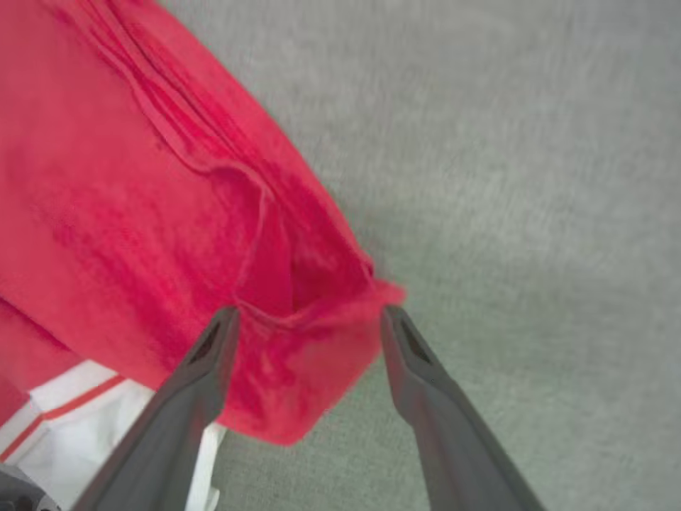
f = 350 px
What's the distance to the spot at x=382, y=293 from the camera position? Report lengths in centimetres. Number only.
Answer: 13.6
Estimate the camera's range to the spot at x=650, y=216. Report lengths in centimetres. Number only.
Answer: 13.9
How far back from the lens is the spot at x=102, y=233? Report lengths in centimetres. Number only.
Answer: 14.0
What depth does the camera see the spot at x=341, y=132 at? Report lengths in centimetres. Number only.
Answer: 13.8
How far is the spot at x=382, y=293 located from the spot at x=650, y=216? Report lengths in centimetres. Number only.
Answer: 10.2
